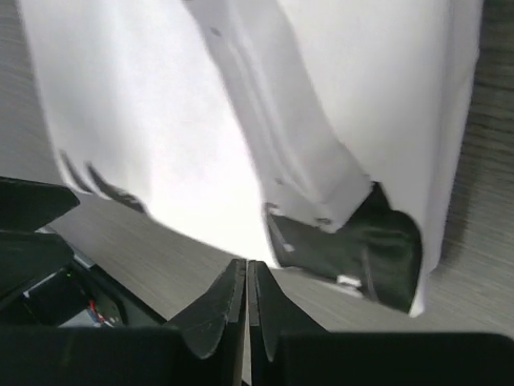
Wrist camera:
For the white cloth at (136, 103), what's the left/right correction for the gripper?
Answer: That's 51 mm left.
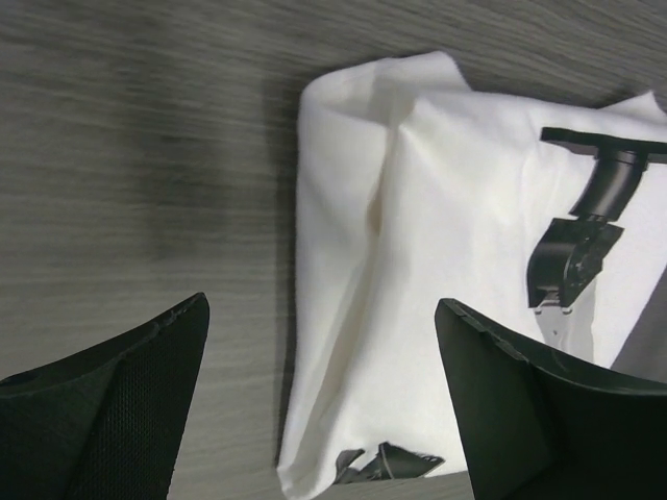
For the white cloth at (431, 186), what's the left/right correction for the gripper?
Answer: That's 45 mm right.
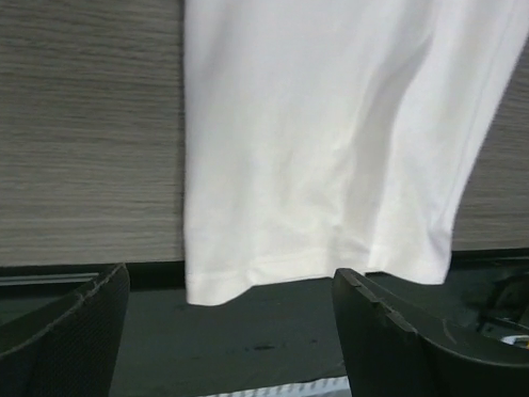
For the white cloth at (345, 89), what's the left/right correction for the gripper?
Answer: That's 61 mm right.
